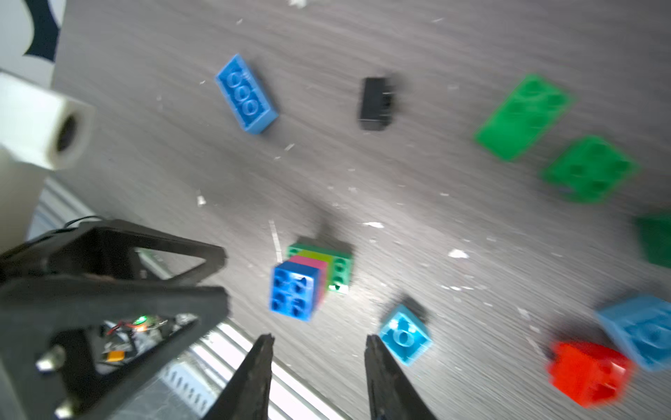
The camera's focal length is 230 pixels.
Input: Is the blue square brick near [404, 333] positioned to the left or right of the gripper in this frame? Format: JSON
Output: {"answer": "right"}
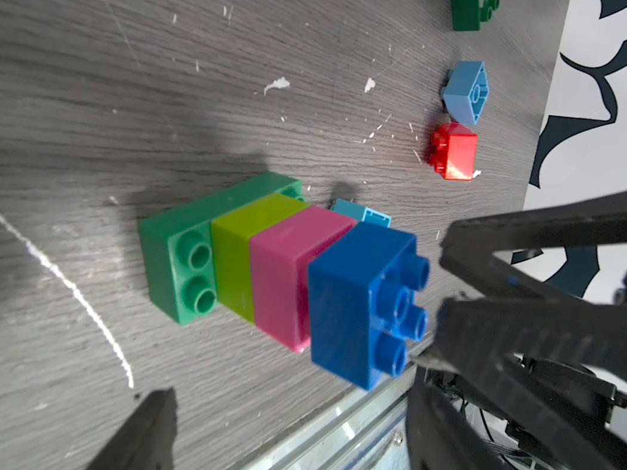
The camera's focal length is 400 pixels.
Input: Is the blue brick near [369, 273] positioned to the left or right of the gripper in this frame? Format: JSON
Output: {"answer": "right"}
